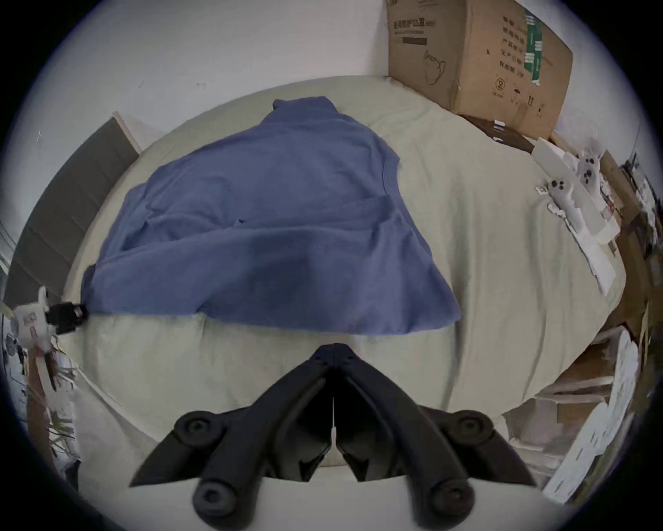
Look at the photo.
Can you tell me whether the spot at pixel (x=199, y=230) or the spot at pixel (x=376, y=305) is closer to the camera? spot at pixel (x=376, y=305)
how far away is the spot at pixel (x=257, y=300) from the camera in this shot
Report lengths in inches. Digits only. 5.9
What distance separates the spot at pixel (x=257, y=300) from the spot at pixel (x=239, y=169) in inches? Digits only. 9.3
